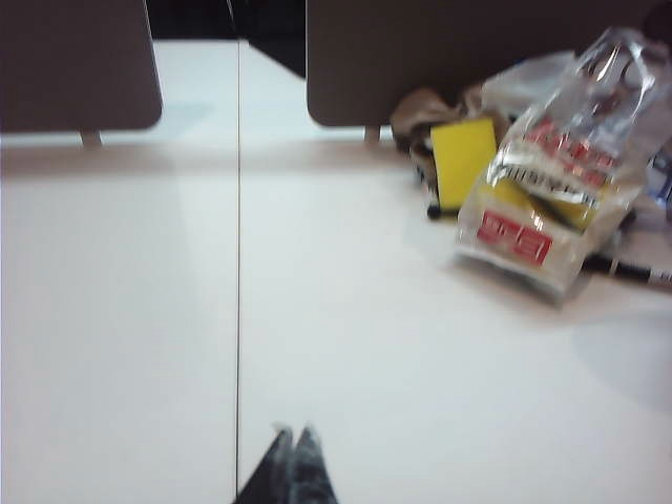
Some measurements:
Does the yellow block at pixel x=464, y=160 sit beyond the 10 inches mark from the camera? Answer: Yep.
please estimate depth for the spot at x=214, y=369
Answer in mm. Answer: Around 339 millimeters.
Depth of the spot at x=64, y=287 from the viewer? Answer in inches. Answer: Around 16.0 inches.
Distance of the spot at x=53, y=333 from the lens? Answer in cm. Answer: Around 36.2 centimeters.
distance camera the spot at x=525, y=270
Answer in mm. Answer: Around 408 millimeters.
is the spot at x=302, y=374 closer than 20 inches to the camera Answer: Yep.
